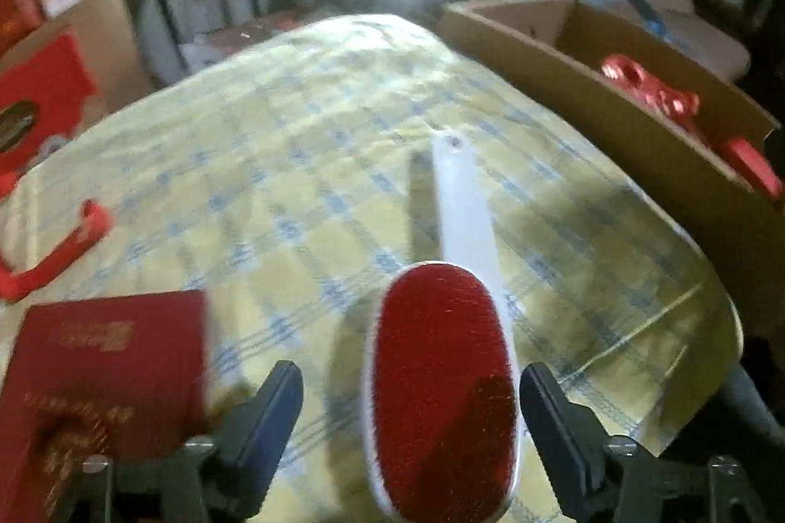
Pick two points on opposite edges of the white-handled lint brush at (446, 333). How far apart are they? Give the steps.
Real size ≈ 5.1 cm
Edges: (367, 340), (509, 328)
Size in the image = √((509 − 367)² + (340 − 328)²) = 143 px
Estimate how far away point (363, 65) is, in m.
0.285
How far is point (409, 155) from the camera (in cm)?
22.8
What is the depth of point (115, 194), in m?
0.210
